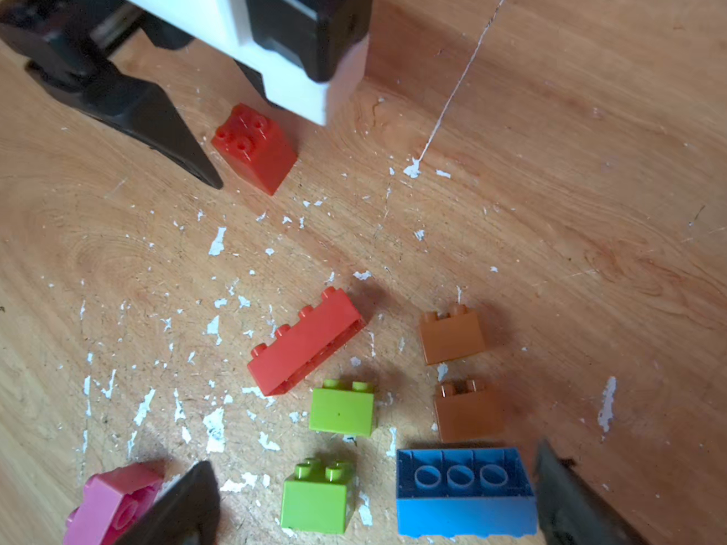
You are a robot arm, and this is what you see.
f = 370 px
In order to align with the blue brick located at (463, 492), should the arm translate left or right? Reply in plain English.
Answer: To line up with the blue brick located at (463, 492), the gripper must shift right.
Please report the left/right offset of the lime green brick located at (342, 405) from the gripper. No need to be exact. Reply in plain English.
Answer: The lateral move that lines the hand up with the lime green brick located at (342, 405) is 2 cm to the left.
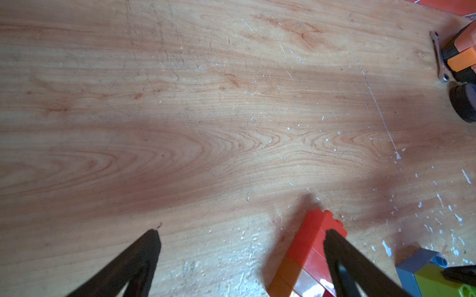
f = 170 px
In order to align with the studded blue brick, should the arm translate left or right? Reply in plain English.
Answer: To line up with the studded blue brick, the gripper must shift right.
